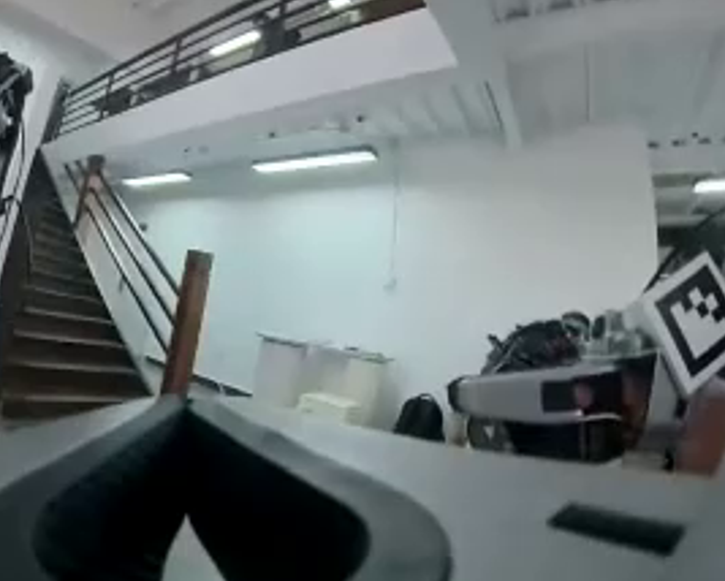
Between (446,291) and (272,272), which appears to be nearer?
(446,291)

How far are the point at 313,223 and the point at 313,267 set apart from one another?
0.420m

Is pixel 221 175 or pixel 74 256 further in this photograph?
pixel 221 175

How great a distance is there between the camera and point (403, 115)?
3166 millimetres

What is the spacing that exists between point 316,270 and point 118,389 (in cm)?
201.6

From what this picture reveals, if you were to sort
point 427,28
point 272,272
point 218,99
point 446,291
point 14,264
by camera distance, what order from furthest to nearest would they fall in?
point 272,272
point 446,291
point 218,99
point 427,28
point 14,264

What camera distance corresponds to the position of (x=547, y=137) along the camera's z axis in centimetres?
312.8

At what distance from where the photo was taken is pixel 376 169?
3674mm

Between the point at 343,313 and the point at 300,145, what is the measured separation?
1597 millimetres

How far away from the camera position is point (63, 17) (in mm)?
3905

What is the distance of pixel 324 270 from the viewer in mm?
3787

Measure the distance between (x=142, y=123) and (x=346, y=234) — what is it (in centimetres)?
224.1

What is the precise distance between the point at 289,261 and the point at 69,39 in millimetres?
4923

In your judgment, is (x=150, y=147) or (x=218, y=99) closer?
(x=218, y=99)

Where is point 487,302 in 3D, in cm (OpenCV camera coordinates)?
(91.7, 10.1, 323.6)

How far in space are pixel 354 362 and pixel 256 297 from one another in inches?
54.51

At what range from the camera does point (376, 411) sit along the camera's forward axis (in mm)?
3341

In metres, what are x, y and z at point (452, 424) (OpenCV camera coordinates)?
(0.683, 0.984, 3.234)

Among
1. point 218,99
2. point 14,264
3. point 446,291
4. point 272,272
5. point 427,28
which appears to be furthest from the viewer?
point 272,272

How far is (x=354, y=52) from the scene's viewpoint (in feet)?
7.880

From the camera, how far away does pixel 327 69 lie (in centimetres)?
248.3

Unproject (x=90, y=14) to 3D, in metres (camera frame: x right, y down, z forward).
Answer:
(-3.855, -4.245, 4.293)

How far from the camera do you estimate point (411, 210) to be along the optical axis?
3.518 m
